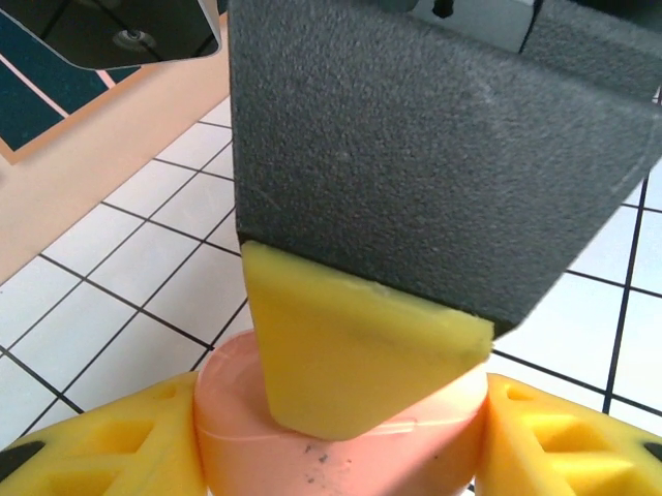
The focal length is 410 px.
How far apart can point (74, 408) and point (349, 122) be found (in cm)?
41.4

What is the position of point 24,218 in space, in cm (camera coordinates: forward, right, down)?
(48.2, -36.3, -3.8)

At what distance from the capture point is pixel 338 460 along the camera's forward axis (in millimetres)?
70

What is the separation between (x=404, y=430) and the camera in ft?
0.233

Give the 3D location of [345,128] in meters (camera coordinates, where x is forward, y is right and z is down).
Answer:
(0.041, 0.002, -0.012)

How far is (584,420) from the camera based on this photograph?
2.64 inches

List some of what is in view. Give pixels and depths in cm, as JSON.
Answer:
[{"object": "salmon-pink charging case", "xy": [341, 460], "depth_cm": 7.0}]

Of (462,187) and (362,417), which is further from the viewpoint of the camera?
(362,417)

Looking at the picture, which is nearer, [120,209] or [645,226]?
[645,226]

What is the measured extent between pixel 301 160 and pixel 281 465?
54 mm

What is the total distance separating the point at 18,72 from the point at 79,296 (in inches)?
9.86

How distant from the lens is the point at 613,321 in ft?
1.042

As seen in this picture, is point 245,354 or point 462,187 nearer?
point 462,187

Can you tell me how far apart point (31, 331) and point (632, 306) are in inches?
22.16

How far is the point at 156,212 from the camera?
0.517 meters

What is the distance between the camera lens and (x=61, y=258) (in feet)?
1.610

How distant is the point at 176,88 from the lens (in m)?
0.606

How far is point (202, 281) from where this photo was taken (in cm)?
42.5
